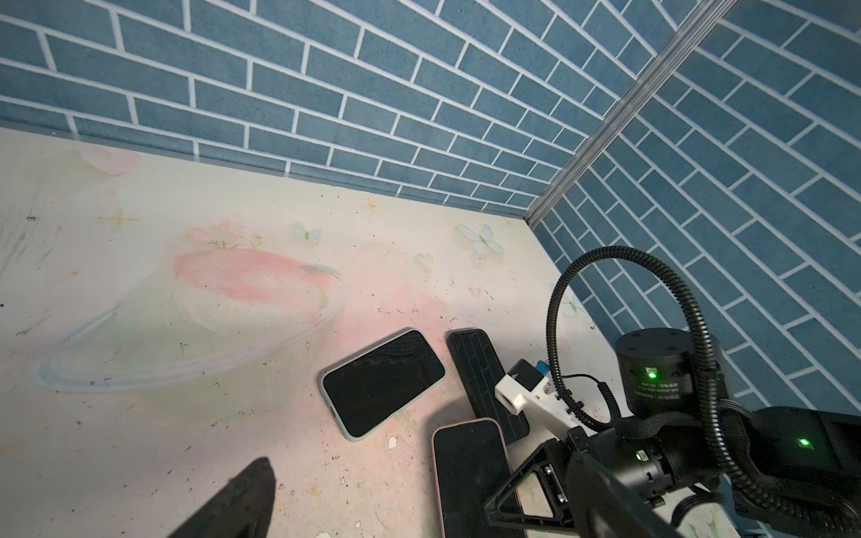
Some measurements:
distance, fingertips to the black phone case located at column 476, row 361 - 13.4 inches
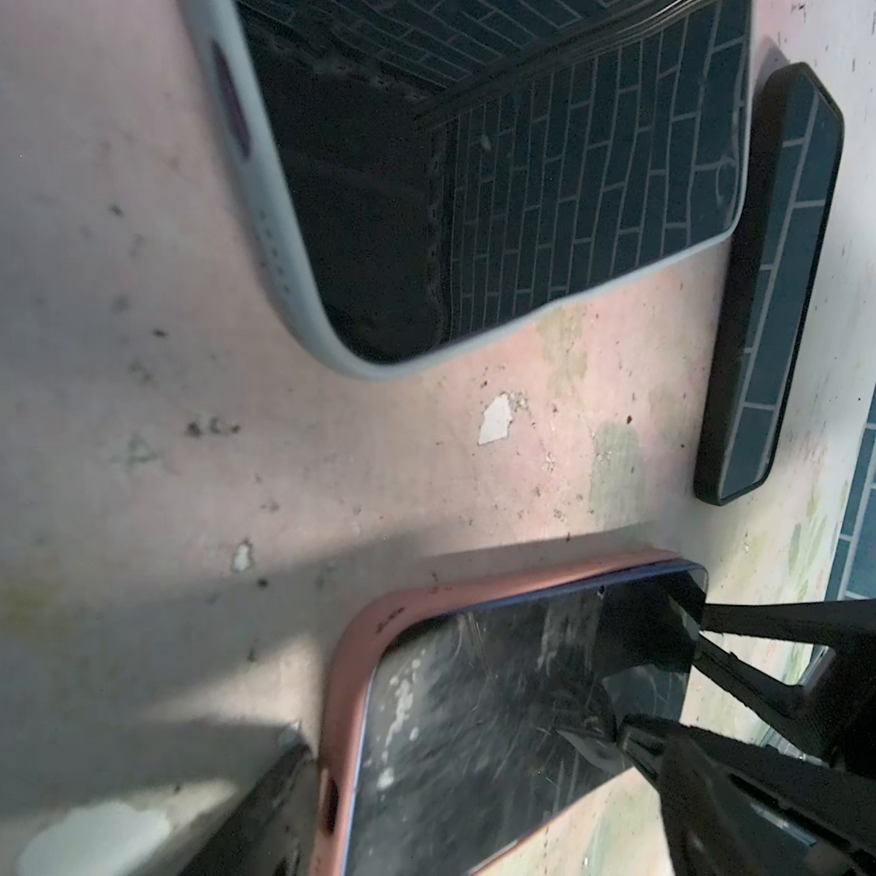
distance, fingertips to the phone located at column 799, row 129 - 8.6 inches
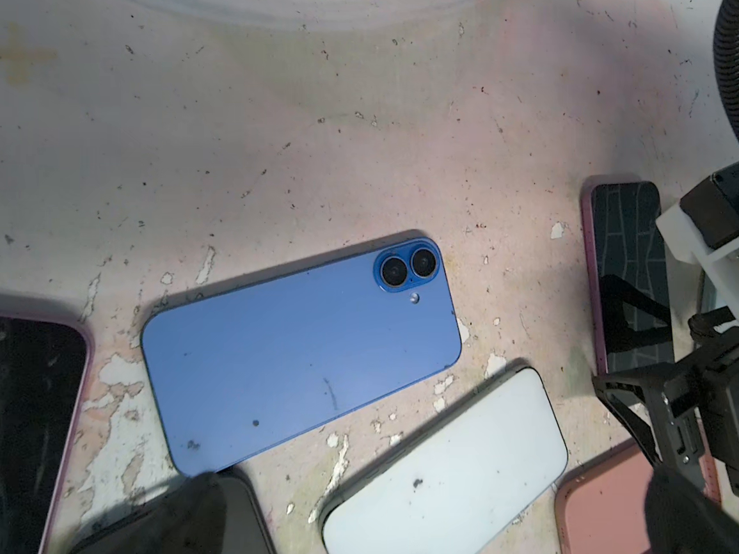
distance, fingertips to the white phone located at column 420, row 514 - 6.4 inches
